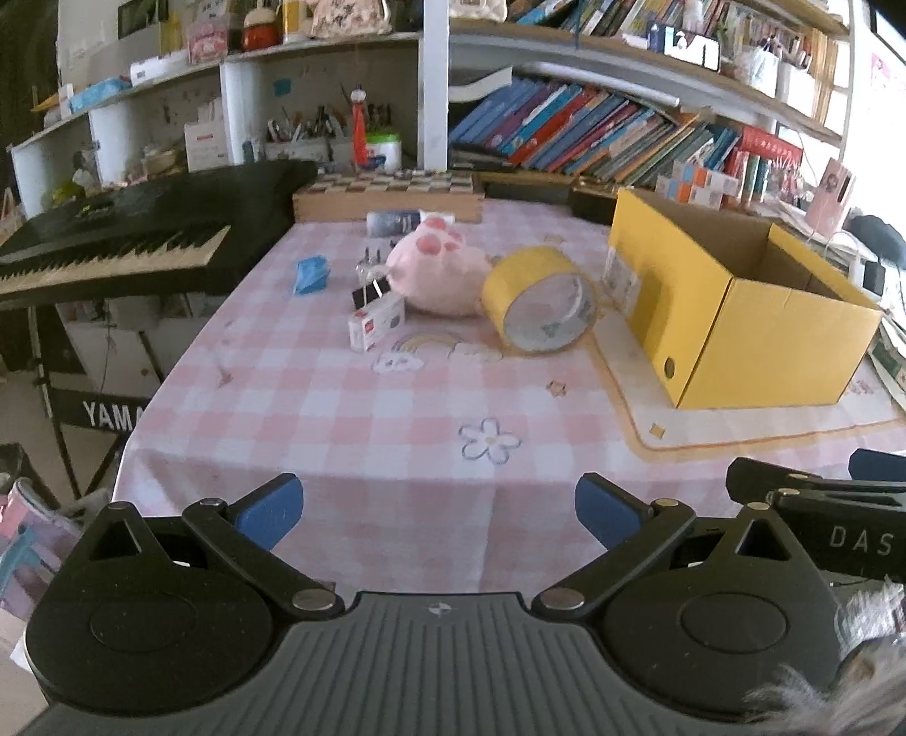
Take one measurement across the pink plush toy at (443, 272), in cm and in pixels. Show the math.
Real size ≈ 7.0 cm
Edges: (416, 307), (466, 244)
Size in pixels = √((466 − 416)² + (307 − 244)²) = 80 px
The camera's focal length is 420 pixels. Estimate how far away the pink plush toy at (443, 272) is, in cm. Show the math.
Distance = focal length × real size ÷ size in pixels = 420 × 7.0 ÷ 80 = 36.8 cm
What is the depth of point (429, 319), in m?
0.384
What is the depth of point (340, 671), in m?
0.044
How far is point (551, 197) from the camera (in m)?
0.733
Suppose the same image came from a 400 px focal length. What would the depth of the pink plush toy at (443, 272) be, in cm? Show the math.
Distance = focal length × real size ÷ size in pixels = 400 × 7.0 ÷ 80 = 35.0 cm
